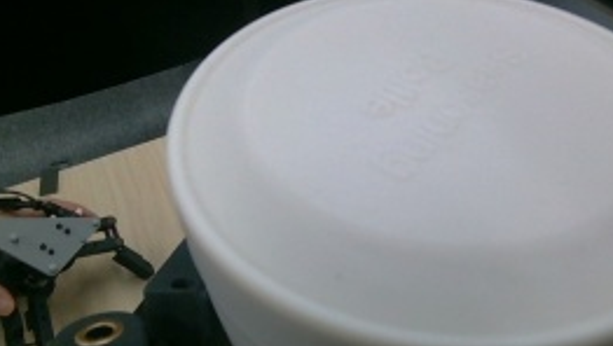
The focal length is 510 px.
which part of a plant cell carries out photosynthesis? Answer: the chloroplast
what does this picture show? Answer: a close-up of a round white lid-like object with embossed text, next to a grey and black mechanical gripper.
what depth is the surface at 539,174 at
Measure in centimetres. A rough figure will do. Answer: Roughly 6 cm.
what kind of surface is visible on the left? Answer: it's a light wood-look surface, like a tabletop.
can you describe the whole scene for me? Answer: a big round white object with raised lettering on top fills most of the right side, very close to the camera. to the left there's a grey and black mechanical gripper over a light wood-look surface, with some black parts near the bottom. the background is a grey edge and a dark area.
